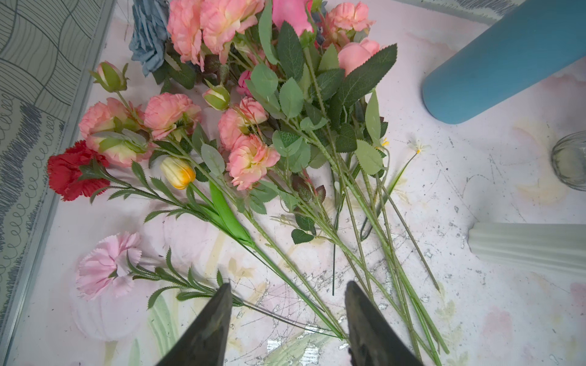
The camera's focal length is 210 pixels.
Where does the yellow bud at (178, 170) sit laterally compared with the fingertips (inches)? 5.5 left
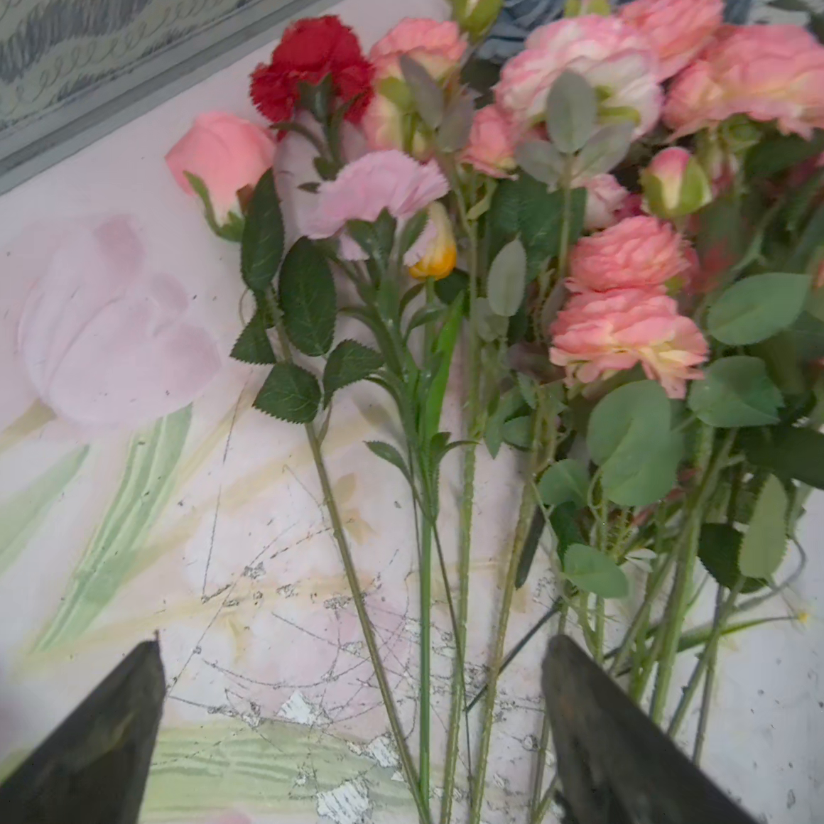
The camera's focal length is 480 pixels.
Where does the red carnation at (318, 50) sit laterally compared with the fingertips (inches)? 0.7 left
